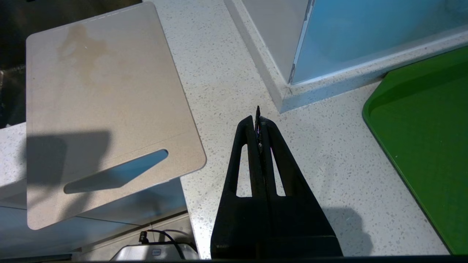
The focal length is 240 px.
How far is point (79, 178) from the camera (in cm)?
32.5
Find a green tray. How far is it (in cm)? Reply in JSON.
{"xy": [415, 110], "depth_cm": 35.9}
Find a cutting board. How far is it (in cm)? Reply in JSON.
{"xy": [112, 141], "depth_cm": 34.8}
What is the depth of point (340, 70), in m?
0.357
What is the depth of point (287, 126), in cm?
35.8
